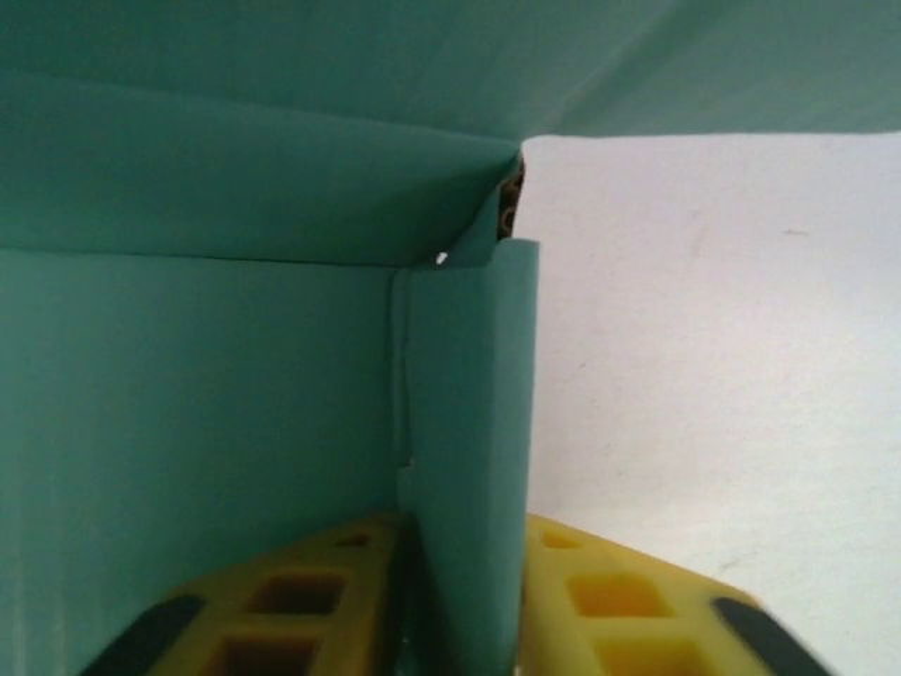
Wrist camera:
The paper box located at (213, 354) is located 5.1cm from the end effector's fingertips.
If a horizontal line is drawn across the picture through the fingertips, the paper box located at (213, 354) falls above it.
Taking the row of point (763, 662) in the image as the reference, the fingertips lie above it.
